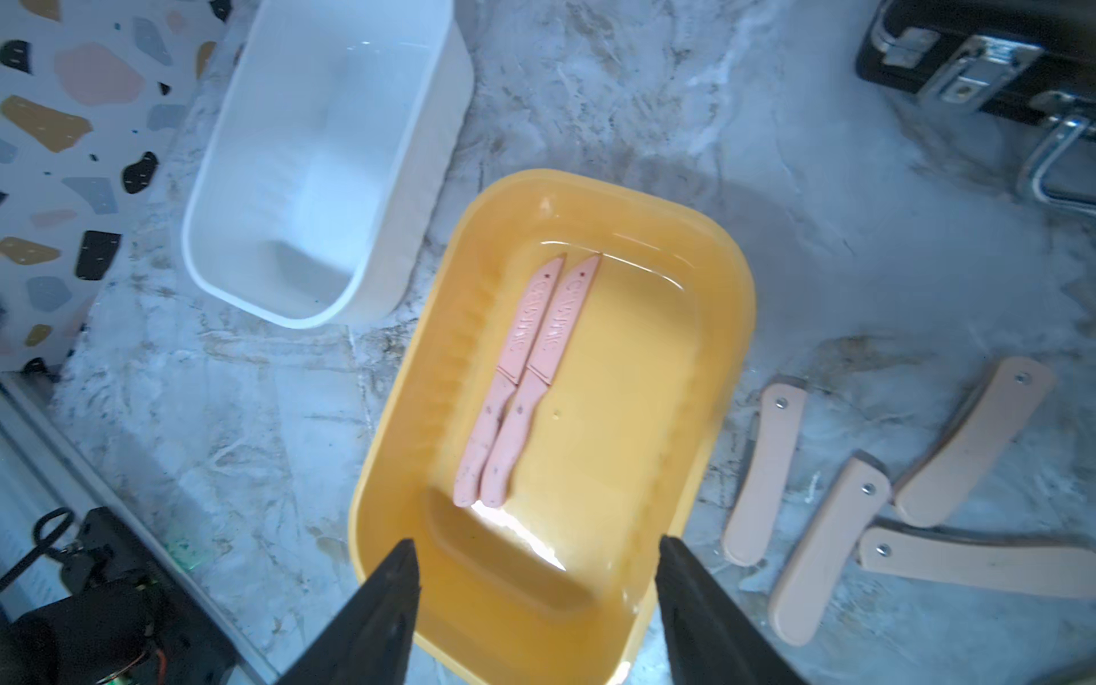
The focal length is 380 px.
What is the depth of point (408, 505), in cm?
24.6
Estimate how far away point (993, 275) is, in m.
0.208
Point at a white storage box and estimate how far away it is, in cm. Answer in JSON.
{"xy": [320, 160], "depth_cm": 33.4}
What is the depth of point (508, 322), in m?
0.271
